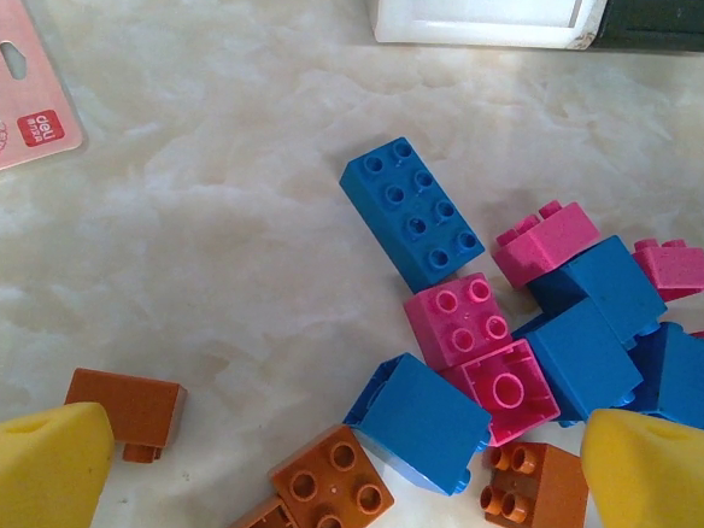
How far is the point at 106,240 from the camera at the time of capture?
7.39 inches

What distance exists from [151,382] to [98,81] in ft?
0.473

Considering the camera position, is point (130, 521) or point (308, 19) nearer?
point (130, 521)

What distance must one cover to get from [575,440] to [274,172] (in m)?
0.178

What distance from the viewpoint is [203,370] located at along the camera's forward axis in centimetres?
18.1

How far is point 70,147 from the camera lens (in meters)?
0.194

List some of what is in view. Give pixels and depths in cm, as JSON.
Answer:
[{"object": "blue brick", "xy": [421, 422], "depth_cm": 16.2}, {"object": "brown brick", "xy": [334, 487], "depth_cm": 15.9}]

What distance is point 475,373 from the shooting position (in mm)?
186

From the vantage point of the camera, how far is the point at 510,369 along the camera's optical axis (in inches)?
7.57

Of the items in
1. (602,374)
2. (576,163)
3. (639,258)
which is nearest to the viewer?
(602,374)

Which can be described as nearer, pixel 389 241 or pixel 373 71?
pixel 389 241

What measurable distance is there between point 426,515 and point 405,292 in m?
0.089

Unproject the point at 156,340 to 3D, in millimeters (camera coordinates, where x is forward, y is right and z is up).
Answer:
(180, -75, -29)

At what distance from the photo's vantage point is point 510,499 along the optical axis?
0.173m

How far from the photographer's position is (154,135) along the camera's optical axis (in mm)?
207

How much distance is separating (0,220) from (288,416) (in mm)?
136

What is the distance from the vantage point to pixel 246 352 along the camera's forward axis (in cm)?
18.7

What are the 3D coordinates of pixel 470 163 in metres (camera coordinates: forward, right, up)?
(0.243, 0.061, 0.051)
